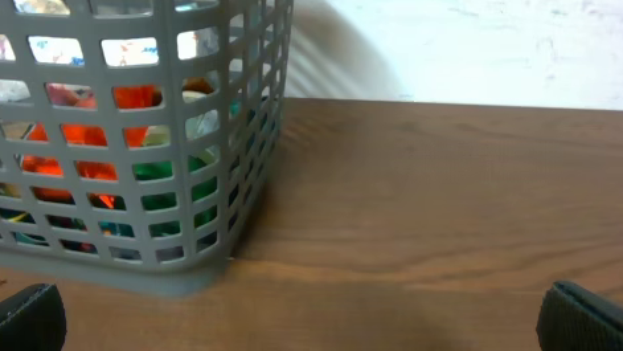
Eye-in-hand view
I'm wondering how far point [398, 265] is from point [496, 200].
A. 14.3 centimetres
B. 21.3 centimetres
A
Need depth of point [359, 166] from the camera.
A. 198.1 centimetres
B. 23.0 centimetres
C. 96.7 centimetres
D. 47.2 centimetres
D
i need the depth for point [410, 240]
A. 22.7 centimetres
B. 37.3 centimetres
B
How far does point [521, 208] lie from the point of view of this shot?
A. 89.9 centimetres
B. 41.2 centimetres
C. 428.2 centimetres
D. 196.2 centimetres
B
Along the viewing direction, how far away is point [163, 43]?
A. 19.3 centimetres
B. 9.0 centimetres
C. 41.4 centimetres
A
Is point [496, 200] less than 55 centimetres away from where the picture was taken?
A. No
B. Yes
B
